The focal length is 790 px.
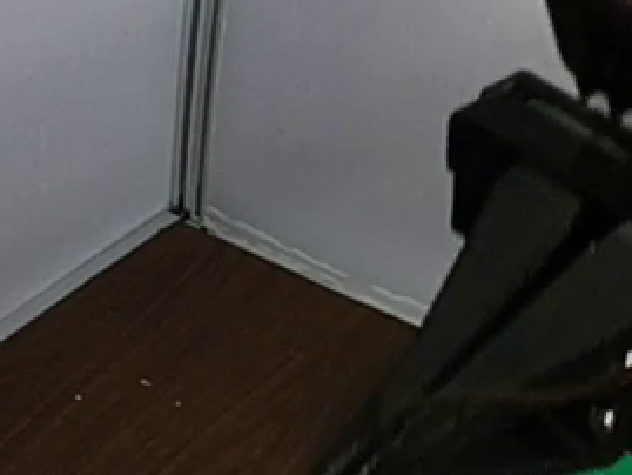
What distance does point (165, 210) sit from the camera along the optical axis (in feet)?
2.869

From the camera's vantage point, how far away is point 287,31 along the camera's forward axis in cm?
75.7

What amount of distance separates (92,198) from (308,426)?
1.026 feet

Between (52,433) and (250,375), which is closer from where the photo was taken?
(52,433)

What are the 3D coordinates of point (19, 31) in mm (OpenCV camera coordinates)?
(-240, -161, 592)

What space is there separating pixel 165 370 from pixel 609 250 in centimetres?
56.4

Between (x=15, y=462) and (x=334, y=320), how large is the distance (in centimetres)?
32.5

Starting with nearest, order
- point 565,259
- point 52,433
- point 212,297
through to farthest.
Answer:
1. point 565,259
2. point 52,433
3. point 212,297

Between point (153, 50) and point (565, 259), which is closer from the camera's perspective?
point (565, 259)

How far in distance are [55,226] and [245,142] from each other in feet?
0.749

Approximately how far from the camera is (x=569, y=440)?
0.167 metres

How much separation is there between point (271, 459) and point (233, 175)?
0.366m

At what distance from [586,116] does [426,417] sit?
0.266ft

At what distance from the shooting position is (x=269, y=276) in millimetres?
795

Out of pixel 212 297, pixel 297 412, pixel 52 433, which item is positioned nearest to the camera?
pixel 52 433

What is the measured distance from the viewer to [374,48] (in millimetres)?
721

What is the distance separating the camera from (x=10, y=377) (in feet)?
2.053

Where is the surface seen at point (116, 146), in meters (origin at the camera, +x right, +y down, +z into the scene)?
(-0.198, -0.088, 0.764)

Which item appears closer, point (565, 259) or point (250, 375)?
point (565, 259)

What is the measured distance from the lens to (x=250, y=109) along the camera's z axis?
820 millimetres

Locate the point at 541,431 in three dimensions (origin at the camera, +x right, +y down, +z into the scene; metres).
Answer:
(0.049, 0.043, 0.166)

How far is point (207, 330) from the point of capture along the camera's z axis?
71.5cm

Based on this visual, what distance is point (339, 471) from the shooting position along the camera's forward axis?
0.143 m
